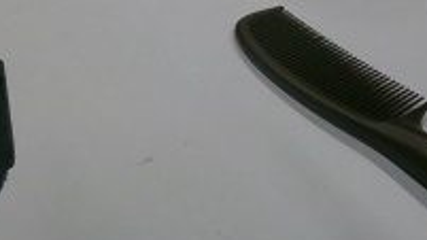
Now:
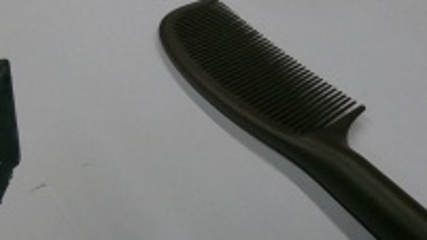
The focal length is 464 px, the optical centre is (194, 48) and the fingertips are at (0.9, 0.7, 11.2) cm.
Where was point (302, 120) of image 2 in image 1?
[378, 110]
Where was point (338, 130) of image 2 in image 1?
[413, 119]
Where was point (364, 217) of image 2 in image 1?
out of view
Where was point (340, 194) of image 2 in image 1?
[422, 173]
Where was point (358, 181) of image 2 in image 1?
out of view
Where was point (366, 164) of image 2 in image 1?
out of view
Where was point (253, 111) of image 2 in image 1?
[334, 101]
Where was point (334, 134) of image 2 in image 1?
[410, 122]
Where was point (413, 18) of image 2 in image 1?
out of view
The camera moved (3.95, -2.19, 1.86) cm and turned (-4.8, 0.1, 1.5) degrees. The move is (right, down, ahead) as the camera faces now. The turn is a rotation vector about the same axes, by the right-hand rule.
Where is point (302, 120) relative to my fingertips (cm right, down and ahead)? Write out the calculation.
Match in image 1: (378, 110)
Lens distortion: small
With the camera's turn undone = (378, 110) rotated by (4.8, -0.1, -1.5) degrees = (377, 66)
Parallax in x = 377 - 302 = 75 px
Pixels from centre = 377 - 194 = 183 px
Depth = (focal length * move right - pixels from centre * move ahead) / parallax = (464 * 3.95 - 183 * 1.86) / 75 = (1832.8 - 340.38) / 75 = 1492.42 / 75 = 19.9 cm
Right of the camera = (x - centre x) * depth / focal length = (302 - 194) * 19.9 / 464 = 4.6 cm
Down from the camera = (y - centre y) * depth / focal length = (120 - 48) * 19.9 / 464 = 3.1 cm
From the fingertips = (right, down, depth) - fingertips = (4.6, 3.1, 19.9) - (0.9, 0.7, 11.2) = (3.7, 2.4, 8.7) cm
Would closing now pinch that exact spot? no
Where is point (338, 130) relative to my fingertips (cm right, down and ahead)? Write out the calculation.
Match in image 1: (413, 119)
Lens distortion: small
With the camera's turn undone = (413, 119) rotated by (4.8, -0.1, -1.5) degrees = (411, 74)
Parallax in x = 411 - 338 = 73 px
Pixels from centre = 411 - 194 = 217 px
Depth = (focal length * move right - pixels from centre * move ahead) / parallax = (464 * 3.95 - 217 * 1.86) / 73 = (1832.8 - 403.62) / 73 = 1429.18 / 73 = 19.6 cm
Right of the camera = (x - centre x) * depth / focal length = (338 - 194) * 19.6 / 464 = 6.1 cm
Down from the camera = (y - centre y) * depth / focal length = (130 - 48) * 19.6 / 464 = 3.5 cm
From the fingertips = (right, down, depth) - fingertips = (6.1, 3.5, 19.6) - (0.9, 0.7, 11.2) = (5.2, 2.8, 8.4) cm
Would closing now pinch that exact spot? no
